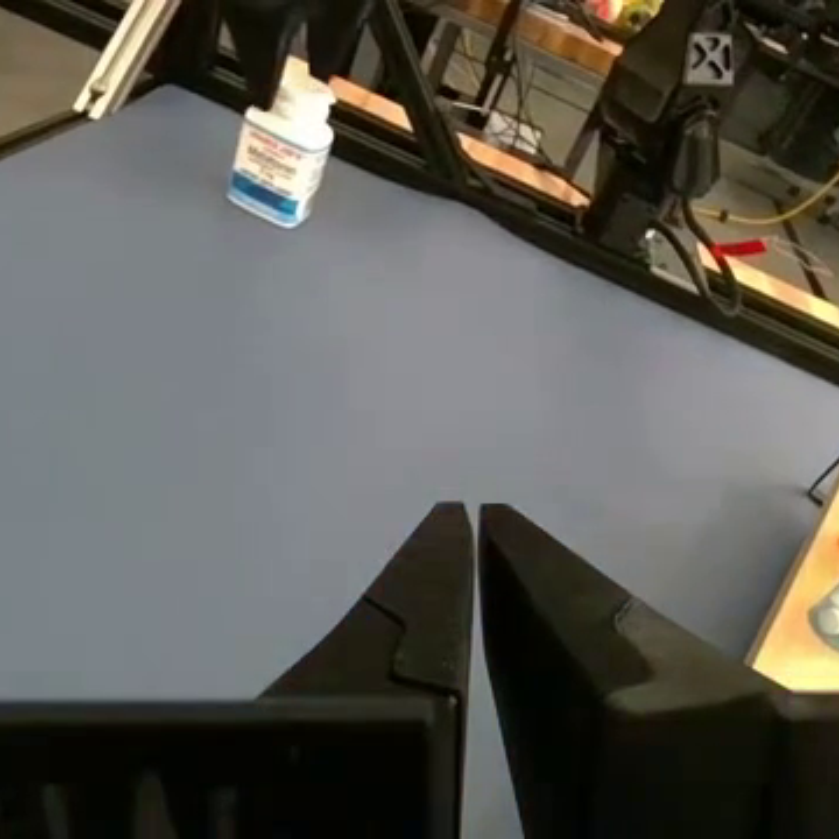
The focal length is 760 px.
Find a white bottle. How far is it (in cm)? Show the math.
Pixel: (285, 131)
Endpoints: (261, 214), (307, 70)
Size in pixels = sqrt((307 - 261)^2 + (214 - 70)^2) = 151 px
Real size: about 8.9 cm
Distance = focal length * real size / size in pixels = 760 * 8.9 / 151 = 44.8 cm
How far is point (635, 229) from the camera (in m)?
0.574
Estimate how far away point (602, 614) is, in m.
0.071
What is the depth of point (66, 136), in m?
0.475
